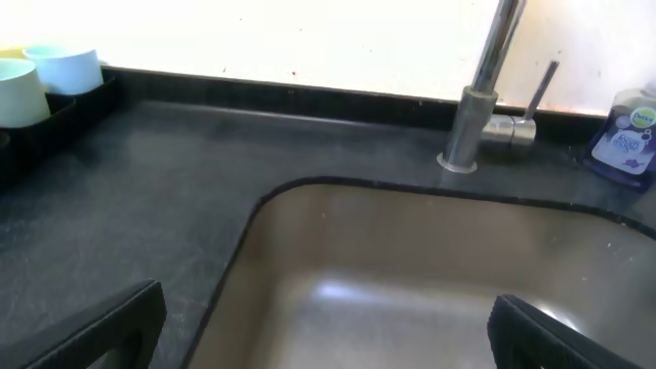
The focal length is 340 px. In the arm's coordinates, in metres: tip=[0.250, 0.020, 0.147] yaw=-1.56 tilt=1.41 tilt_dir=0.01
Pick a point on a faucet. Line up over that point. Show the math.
Faucet: at (490, 71)
Spot straight below the gripper: below the picture
Offset right in the picture ≈ 0.161 m
Offset up in the picture ≈ 0.291 m
Picture right, in the arm's axes = (cos(yaw), sin(yaw)) = (cos(-1.56), sin(-1.56)) = (0.011, -1.000)
Picture up, in the arm's axes = (-sin(yaw), cos(yaw)) = (1.000, 0.011)
Move = offset right × picture right + offset up × picture up = 0.161 × (0.011, -1.000) + 0.291 × (1.000, 0.011) = (0.293, -0.158) m
Goal = tip + move = (0.250, 0.020) + (0.293, -0.158) = (0.543, -0.138) m
Distance to move = √(0.293² + (-0.158)²) = 0.333 m
Lined up before the move (within 0.02 m)? 0.333 ≥ 0.02, so no
